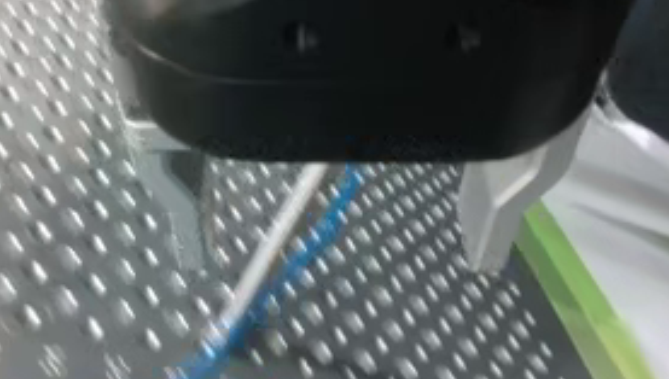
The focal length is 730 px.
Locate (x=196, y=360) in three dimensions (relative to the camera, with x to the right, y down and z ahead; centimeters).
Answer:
(-4.8, 5.9, 25.0)

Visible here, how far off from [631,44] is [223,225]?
0.655 metres

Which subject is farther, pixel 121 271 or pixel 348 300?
pixel 348 300

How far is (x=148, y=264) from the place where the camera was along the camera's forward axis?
0.274 metres

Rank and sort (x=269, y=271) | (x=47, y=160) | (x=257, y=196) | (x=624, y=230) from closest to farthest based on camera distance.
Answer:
(x=269, y=271) → (x=47, y=160) → (x=257, y=196) → (x=624, y=230)

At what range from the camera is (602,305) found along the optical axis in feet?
1.401

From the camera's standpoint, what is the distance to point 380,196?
15.79 inches

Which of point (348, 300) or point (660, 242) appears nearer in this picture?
point (348, 300)

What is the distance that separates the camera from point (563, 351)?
37.0 centimetres

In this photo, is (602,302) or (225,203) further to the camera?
(602,302)

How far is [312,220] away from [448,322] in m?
0.078

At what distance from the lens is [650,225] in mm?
568

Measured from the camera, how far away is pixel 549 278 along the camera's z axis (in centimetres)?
42.1

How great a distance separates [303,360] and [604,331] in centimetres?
20.4

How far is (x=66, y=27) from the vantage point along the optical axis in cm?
37.4

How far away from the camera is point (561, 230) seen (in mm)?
480

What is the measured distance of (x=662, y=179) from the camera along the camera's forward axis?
0.717m

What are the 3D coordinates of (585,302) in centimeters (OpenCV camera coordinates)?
(14.0, 6.4, 42.0)

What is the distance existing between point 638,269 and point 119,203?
35.4 cm

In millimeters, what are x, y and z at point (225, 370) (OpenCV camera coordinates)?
(-38, 64, 253)

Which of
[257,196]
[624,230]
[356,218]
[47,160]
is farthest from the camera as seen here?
[624,230]

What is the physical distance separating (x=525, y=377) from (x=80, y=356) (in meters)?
0.202

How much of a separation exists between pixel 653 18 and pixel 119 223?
0.701 metres
